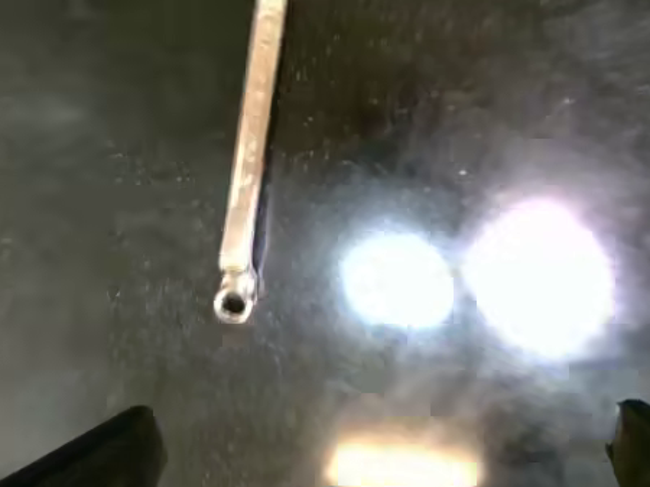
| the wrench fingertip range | 154 millimetres |
